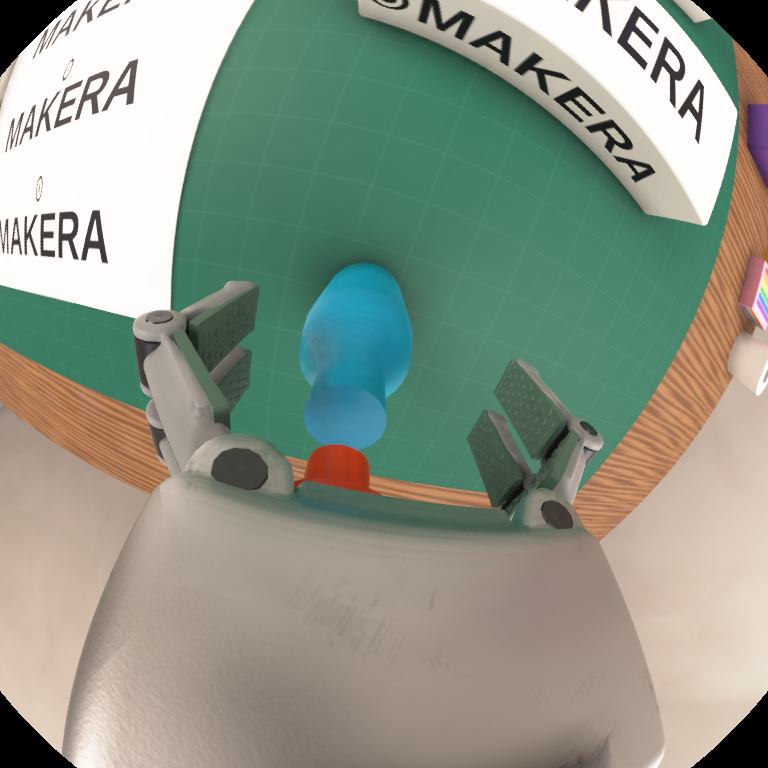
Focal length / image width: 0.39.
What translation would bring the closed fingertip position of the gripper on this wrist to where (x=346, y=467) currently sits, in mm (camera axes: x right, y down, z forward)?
(-7, 29, -50)

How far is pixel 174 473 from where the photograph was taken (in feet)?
0.22

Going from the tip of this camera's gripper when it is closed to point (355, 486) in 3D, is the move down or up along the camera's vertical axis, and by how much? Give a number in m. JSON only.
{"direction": "down", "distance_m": 0.029}

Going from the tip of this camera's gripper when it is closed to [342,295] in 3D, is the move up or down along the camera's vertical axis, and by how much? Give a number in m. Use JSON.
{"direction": "up", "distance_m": 0.042}

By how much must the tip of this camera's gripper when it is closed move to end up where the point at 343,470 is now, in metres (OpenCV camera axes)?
(-0.008, 0.029, -0.051)

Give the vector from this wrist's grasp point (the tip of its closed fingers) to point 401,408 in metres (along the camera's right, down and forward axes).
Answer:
(0.022, 0.032, 0.193)

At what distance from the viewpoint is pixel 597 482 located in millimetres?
430

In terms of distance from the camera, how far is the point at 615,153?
0.15 m

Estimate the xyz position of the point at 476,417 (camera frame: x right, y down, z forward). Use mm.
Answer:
(107, 39, 331)

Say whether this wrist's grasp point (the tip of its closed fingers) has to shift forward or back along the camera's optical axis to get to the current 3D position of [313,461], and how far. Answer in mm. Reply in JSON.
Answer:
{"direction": "back", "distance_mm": 46}

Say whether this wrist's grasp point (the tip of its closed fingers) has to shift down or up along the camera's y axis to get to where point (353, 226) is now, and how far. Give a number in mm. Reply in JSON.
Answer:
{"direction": "up", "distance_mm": 127}

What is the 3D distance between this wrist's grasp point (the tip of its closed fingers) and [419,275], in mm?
153

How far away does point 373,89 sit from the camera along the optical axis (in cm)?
15.7

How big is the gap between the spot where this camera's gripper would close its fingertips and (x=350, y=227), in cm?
16.0

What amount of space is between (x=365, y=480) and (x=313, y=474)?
15 millimetres

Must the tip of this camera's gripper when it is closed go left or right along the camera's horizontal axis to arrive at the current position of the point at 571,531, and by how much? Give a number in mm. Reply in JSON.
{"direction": "right", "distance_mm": 38}

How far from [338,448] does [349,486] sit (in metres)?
0.02

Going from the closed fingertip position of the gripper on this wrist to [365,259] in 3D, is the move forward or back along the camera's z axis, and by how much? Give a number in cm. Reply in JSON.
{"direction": "forward", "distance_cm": 11.0}

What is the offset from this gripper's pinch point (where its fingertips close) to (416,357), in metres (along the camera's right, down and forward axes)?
(0.035, -0.021, 0.161)

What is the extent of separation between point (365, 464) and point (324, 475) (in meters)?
0.01
